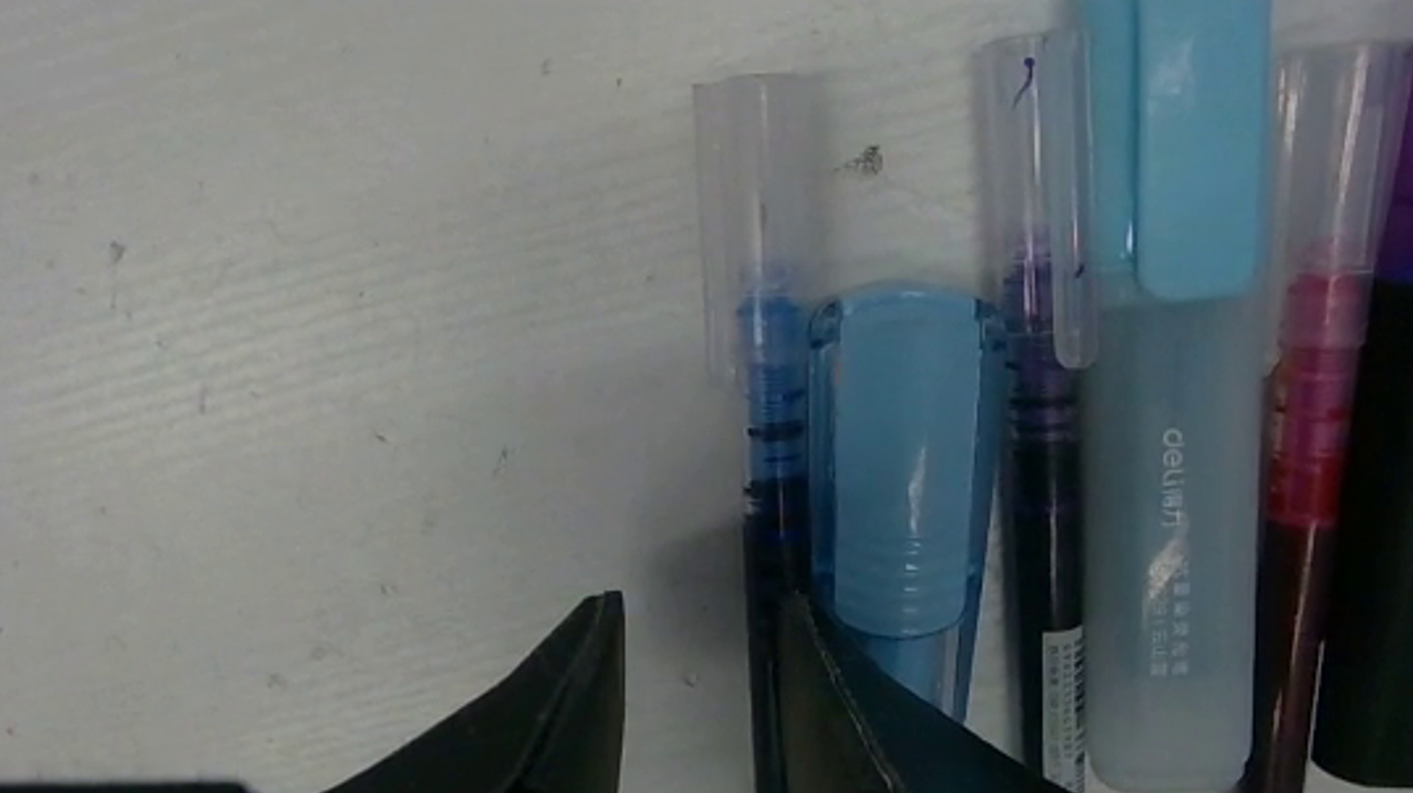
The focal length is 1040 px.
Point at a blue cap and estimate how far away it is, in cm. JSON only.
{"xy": [1175, 11], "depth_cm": 12.6}
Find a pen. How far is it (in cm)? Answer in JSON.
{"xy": [749, 116], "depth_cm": 14.5}
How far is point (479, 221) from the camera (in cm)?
15.1
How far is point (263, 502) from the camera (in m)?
0.163
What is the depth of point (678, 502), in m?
0.159
